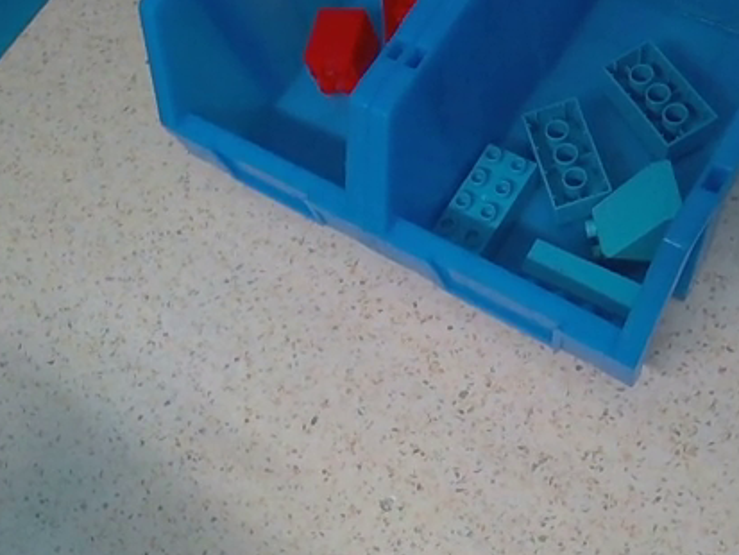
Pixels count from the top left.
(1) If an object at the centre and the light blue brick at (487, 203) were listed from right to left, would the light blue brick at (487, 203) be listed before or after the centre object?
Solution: before
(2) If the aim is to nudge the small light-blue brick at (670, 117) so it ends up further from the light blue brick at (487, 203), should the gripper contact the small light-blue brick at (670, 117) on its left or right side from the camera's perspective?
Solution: left
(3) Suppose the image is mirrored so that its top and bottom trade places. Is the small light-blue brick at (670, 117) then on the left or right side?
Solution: right
